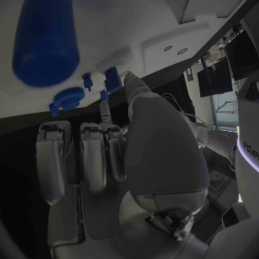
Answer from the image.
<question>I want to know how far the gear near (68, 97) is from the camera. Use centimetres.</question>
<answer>From where the picture was taken, the gear near (68, 97) is about 13.1 centimetres away.</answer>
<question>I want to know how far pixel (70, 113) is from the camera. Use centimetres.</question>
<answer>From where the picture was taken, pixel (70, 113) is about 31.4 centimetres away.</answer>
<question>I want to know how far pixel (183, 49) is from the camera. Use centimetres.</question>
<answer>From where the picture was taken, pixel (183, 49) is about 12.8 centimetres away.</answer>
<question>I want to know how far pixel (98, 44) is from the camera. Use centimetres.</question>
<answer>From where the picture was taken, pixel (98, 44) is about 7.4 centimetres away.</answer>
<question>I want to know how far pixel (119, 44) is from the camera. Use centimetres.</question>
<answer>From where the picture was taken, pixel (119, 44) is about 8.6 centimetres away.</answer>
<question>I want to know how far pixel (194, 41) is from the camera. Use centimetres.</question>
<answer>From where the picture was taken, pixel (194, 41) is about 10.9 centimetres away.</answer>
